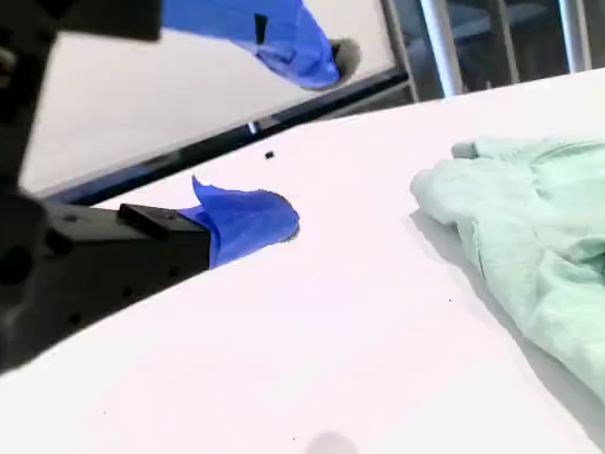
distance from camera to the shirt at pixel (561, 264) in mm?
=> Roughly 116mm.
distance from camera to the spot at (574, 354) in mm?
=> Roughly 92mm.
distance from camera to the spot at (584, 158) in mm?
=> Roughly 190mm.
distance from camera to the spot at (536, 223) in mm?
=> Roughly 147mm.
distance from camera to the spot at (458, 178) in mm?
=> Roughly 200mm.
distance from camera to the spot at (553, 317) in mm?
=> Roughly 101mm.
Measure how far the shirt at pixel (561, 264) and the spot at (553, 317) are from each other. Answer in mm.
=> Roughly 21mm.
